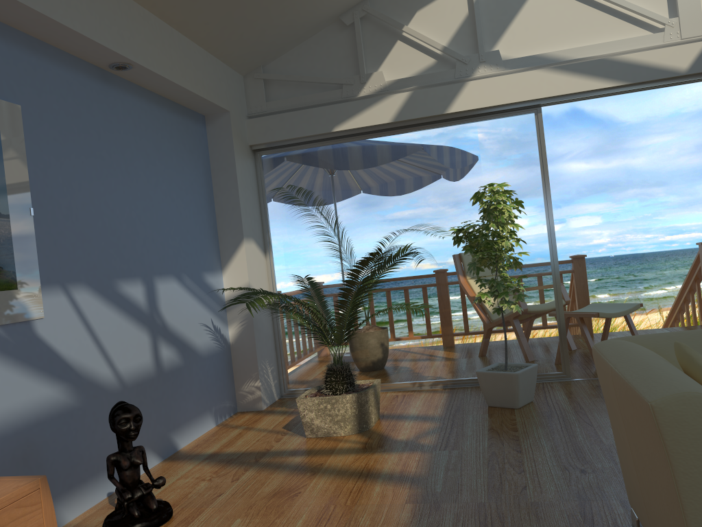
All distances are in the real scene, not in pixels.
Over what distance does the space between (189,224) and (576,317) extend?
298cm

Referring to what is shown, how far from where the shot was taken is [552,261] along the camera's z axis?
172 inches

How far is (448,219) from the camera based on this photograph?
4.54 meters

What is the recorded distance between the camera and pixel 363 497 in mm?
2600

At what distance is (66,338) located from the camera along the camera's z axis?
2.80 meters

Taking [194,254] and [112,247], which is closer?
[112,247]

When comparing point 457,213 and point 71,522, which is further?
point 457,213

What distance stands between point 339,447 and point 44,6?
8.42ft

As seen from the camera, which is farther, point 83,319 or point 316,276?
point 316,276

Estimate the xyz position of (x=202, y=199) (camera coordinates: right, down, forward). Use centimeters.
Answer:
(-105, -45, 431)

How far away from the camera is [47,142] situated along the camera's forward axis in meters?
2.82

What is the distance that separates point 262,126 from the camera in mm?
4709

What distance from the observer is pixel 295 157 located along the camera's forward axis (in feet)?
15.7

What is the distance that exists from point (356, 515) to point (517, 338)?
2395mm

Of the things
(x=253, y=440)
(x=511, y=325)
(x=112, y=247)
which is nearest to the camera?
(x=112, y=247)

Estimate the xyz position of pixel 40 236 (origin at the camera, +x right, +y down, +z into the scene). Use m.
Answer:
(-1.39, -0.12, 2.71)

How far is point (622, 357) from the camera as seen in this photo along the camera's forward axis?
176 centimetres

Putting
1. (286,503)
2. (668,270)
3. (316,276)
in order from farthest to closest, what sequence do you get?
(668,270), (316,276), (286,503)

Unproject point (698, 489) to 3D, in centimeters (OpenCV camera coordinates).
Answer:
(75, 49, 131)

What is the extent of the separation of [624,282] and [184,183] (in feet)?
28.1

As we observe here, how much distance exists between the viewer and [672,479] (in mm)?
1347

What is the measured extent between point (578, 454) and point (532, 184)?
2154mm

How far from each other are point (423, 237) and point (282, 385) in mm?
1615
